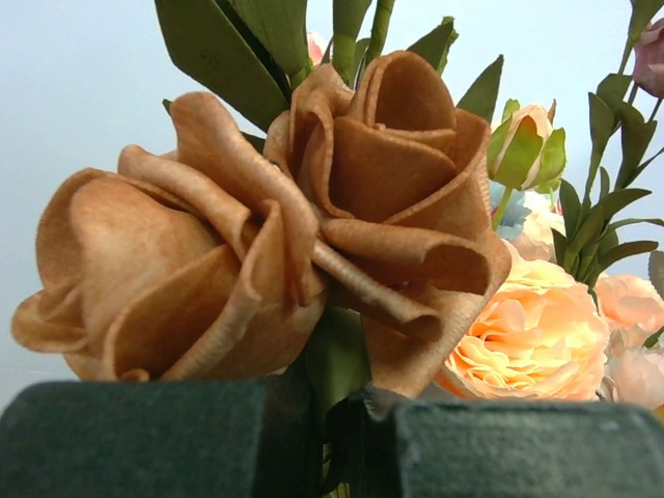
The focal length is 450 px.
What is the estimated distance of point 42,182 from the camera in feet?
0.998

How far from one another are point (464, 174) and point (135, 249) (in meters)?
0.051

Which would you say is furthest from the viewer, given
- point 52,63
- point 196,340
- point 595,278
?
point 52,63

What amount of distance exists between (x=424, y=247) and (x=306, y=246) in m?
0.018

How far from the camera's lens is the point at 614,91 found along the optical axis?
0.196 metres

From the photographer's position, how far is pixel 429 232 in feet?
0.215

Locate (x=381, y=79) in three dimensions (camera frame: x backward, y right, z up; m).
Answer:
(-0.069, 0.008, 0.026)

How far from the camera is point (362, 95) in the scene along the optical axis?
0.070m

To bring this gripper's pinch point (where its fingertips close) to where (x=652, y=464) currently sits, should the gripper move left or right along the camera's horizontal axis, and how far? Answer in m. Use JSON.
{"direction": "right", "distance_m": 0.020}

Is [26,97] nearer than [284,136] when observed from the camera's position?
No

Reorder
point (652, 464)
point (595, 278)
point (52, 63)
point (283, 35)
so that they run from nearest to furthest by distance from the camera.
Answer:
point (652, 464)
point (283, 35)
point (595, 278)
point (52, 63)

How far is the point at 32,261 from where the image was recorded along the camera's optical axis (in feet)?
1.030

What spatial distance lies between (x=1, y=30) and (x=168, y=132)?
0.367 feet

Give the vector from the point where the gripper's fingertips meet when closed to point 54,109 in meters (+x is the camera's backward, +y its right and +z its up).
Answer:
(-0.147, -0.186, 0.112)

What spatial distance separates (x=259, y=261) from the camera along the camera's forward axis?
6.4 cm

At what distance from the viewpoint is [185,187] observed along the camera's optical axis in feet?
0.228

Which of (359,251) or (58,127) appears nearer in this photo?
(359,251)

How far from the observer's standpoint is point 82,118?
0.302 metres

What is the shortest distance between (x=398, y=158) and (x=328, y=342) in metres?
0.034

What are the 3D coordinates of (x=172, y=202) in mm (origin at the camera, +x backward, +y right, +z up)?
(-71, -25, 7)

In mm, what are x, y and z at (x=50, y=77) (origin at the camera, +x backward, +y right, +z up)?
(-292, -184, 112)

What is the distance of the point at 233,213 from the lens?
0.067 metres

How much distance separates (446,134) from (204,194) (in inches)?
1.58

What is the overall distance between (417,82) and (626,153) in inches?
7.41

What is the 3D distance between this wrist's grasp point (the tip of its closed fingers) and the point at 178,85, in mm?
239

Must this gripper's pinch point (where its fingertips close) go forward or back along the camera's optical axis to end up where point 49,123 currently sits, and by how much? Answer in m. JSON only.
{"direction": "forward", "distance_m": 0.148}

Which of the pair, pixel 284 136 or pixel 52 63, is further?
pixel 52 63
